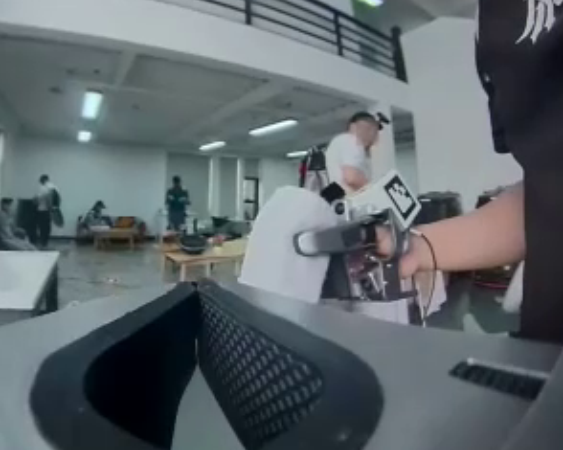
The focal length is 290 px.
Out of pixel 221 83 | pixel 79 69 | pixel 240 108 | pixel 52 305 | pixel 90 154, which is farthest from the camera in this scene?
pixel 90 154

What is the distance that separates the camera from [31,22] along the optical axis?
1232 millimetres

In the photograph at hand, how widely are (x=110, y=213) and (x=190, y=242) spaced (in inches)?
154.64

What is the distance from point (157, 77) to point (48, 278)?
2958 millimetres

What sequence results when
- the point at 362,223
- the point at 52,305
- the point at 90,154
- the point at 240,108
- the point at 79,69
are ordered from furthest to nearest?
the point at 90,154
the point at 240,108
the point at 79,69
the point at 52,305
the point at 362,223

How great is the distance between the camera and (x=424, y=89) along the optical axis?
434.4cm

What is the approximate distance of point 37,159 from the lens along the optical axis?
462.5 centimetres

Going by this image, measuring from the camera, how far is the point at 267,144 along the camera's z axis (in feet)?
21.274

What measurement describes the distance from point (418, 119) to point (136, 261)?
5530 mm

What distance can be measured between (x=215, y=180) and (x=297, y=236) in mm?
6588

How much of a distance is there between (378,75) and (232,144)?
342.4cm

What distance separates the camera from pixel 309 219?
1.143 feet

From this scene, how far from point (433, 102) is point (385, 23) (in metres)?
2.541

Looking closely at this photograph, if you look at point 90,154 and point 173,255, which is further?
point 90,154

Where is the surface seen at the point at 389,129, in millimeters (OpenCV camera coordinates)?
(1577, -1269, 4061)

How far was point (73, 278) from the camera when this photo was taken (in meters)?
3.725

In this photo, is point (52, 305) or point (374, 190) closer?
point (374, 190)

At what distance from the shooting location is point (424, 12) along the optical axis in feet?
17.354

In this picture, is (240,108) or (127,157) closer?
(240,108)

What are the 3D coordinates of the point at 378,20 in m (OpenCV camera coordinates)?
(2.263, -3.987, 5.156)

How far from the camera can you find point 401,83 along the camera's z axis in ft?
13.924

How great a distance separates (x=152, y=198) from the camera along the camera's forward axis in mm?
6523

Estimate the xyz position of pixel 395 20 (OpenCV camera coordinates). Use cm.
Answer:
(284.1, -427.3, 554.7)
